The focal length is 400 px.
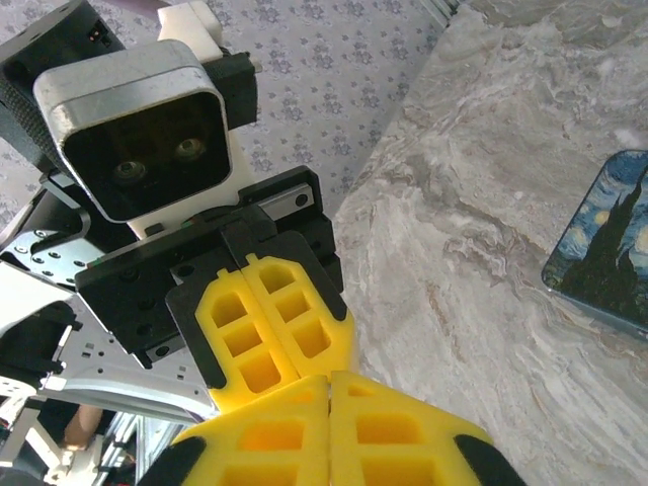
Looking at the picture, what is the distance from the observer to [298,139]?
0.788 m

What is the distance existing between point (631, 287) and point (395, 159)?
18.84 inches

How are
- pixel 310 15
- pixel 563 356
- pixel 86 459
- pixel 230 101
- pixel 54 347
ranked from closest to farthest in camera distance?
pixel 230 101 < pixel 563 356 < pixel 54 347 < pixel 310 15 < pixel 86 459

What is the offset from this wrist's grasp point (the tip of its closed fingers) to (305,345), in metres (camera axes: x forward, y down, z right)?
(0.035, -0.002, -0.008)

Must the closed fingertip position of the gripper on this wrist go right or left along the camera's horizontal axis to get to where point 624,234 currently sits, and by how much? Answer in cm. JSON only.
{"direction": "right", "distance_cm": 21.9}

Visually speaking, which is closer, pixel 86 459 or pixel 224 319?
pixel 224 319

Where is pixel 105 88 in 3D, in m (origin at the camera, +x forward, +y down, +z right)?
(0.099, -0.039, -0.055)

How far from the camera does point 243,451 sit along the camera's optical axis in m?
0.062

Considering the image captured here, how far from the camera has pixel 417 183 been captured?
62.6 centimetres

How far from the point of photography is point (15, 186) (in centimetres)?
62.4

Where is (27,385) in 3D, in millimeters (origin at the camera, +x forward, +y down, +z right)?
(382, 139, -291)

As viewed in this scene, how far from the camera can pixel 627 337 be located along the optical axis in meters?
0.323

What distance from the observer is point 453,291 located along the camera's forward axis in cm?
48.2

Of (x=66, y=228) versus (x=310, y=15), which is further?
(x=310, y=15)

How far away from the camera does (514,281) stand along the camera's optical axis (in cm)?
42.3

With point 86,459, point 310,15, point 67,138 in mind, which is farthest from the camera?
point 86,459

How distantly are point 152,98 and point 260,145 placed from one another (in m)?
0.684

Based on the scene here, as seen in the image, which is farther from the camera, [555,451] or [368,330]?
[368,330]

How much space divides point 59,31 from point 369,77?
0.732m

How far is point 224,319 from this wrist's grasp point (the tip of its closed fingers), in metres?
0.054

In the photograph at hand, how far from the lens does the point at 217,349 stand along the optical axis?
12.0 centimetres

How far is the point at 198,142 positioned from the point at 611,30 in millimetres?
557

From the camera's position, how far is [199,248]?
148 mm

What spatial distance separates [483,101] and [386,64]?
0.986ft

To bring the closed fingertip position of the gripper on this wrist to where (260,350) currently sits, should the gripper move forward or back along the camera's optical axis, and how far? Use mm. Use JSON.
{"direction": "forward", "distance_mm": 27}

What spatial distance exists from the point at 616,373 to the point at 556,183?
0.682 ft

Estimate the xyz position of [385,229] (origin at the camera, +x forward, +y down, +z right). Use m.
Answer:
(0.642, -0.023, 0.097)
